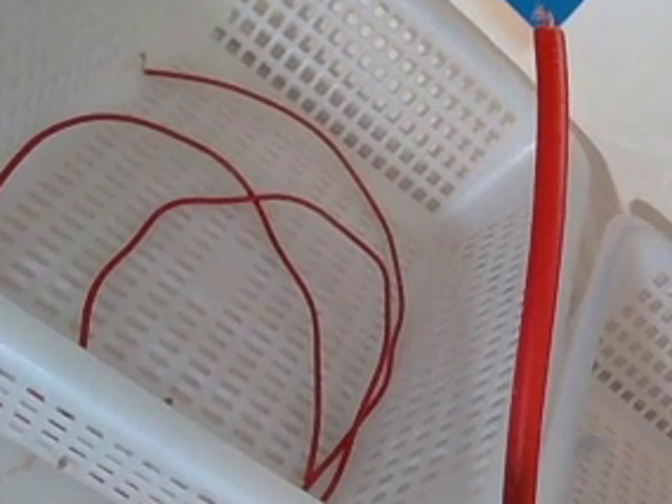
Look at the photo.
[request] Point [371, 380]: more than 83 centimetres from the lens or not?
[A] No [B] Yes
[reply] A
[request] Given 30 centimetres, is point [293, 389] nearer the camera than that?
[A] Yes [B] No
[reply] B
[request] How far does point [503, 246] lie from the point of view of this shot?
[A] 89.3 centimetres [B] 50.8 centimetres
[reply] B
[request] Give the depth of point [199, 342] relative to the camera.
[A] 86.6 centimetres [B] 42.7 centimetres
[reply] B
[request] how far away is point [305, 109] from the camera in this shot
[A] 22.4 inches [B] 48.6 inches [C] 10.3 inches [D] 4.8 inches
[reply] A
